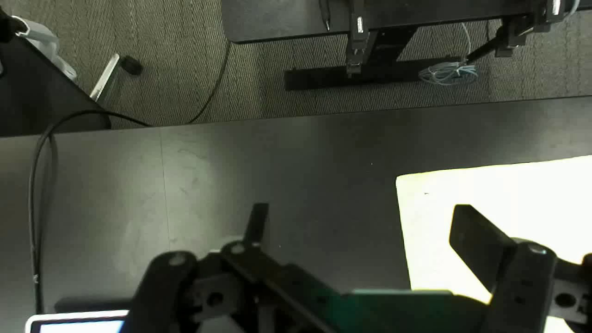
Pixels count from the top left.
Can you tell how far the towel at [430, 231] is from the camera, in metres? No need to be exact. about 0.56 m
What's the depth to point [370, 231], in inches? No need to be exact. about 23 in
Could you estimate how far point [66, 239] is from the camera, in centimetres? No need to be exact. about 65 cm
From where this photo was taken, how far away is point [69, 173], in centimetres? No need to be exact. about 64 cm
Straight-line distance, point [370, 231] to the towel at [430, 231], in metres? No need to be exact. about 0.10 m
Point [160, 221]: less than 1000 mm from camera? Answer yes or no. yes
